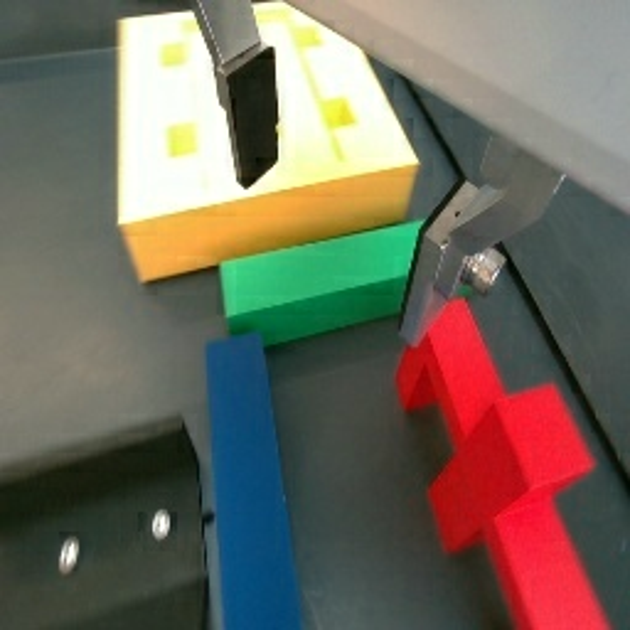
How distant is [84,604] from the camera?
207 mm

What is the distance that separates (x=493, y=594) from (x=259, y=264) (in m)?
0.214

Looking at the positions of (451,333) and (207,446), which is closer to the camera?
(451,333)

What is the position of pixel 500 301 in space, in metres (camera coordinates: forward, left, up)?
(0.319, -0.161, 0.008)

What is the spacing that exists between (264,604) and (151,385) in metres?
0.142

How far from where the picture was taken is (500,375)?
0.946ft

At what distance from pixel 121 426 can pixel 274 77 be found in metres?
0.201

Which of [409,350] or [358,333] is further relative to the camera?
[358,333]

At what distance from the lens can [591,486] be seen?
10.02 inches

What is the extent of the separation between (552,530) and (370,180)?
0.697 ft

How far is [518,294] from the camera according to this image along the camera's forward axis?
0.324m

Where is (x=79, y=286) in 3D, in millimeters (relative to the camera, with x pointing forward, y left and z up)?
(305, 183, 17)

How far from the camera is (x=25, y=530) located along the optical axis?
0.724 ft

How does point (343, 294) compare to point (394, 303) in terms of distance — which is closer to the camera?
point (343, 294)

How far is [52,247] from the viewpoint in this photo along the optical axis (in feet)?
1.057

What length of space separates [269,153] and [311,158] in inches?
5.84

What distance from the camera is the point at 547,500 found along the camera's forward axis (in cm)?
18.0

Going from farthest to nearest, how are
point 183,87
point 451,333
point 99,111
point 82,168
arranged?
point 99,111, point 82,168, point 183,87, point 451,333

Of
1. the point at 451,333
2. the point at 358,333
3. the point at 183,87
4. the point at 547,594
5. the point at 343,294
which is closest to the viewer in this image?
the point at 547,594

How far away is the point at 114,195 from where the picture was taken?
35.2cm

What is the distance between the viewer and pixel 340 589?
220mm

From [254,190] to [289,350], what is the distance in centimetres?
9.3

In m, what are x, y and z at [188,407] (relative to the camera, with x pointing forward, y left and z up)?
(0.265, 0.083, -0.048)
